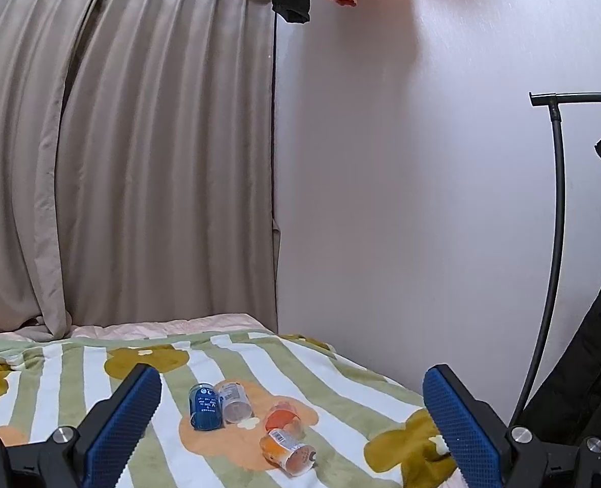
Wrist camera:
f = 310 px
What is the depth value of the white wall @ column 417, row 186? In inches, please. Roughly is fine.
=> 34 in
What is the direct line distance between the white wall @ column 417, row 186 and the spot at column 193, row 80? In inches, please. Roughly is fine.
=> 43 in
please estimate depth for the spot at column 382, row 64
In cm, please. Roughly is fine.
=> 93 cm
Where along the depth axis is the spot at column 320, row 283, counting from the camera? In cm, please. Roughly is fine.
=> 122 cm
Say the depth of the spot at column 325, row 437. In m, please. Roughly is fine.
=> 0.51 m
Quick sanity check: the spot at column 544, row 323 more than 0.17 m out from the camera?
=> Yep
